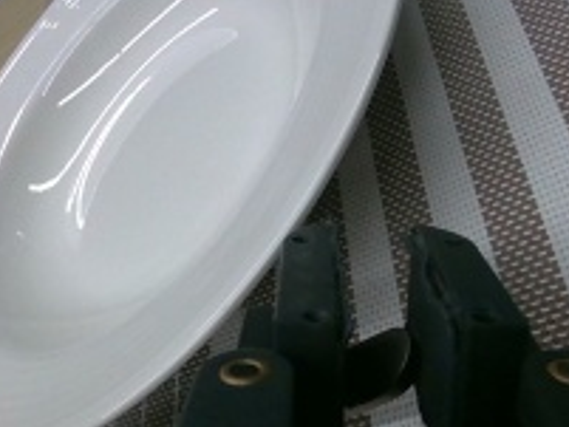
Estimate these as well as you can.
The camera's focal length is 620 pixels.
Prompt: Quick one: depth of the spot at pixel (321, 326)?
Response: Around 74 mm.

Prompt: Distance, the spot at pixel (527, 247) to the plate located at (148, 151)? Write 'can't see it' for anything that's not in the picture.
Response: Around 147 mm.

